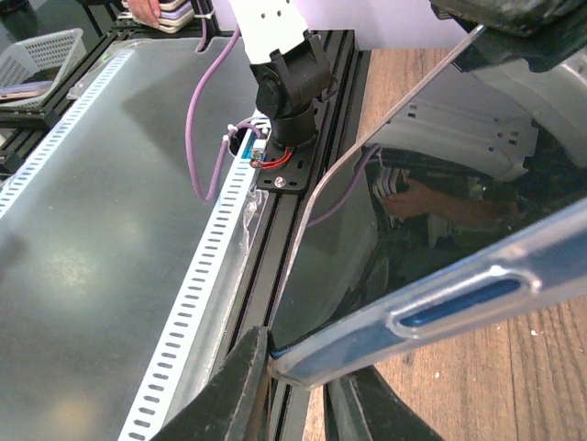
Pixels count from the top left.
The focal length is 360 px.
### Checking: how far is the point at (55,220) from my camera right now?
about 51.8 centimeters

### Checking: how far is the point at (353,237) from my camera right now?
about 8.4 centimeters

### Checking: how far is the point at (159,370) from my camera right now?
about 37.1 centimeters

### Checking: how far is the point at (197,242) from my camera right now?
about 45.7 centimeters

